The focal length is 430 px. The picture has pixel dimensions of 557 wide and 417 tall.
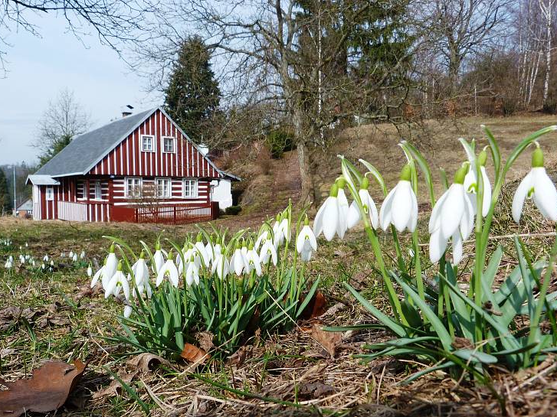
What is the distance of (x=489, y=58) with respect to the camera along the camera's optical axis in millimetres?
14027

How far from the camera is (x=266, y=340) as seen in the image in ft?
6.56

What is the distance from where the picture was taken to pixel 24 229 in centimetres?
1104

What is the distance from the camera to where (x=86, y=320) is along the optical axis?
2592mm

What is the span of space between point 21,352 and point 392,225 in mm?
2034

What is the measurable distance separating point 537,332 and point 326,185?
19.7m

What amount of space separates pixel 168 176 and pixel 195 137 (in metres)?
8.24

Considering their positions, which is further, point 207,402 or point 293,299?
point 293,299

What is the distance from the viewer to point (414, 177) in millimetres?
1217

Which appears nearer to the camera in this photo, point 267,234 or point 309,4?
point 267,234

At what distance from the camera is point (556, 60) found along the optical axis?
26.5 metres

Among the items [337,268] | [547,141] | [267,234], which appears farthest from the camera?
[547,141]

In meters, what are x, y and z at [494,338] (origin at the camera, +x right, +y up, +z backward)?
(0.52, -0.32, -1.05)

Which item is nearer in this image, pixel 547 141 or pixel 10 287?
pixel 10 287

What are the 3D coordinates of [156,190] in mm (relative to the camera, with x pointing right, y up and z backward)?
(-6222, 899, -21928)

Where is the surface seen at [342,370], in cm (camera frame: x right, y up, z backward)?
(22, -56, -150)

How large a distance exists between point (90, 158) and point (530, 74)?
90.3 ft

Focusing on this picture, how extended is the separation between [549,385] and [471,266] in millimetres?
1687

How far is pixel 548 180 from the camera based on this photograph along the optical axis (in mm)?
1008

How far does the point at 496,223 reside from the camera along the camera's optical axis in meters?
3.62

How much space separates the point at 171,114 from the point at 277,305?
2623cm

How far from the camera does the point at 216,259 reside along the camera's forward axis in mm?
1930

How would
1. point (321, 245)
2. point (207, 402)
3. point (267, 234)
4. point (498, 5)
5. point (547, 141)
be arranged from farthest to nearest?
point (547, 141) → point (498, 5) → point (321, 245) → point (267, 234) → point (207, 402)
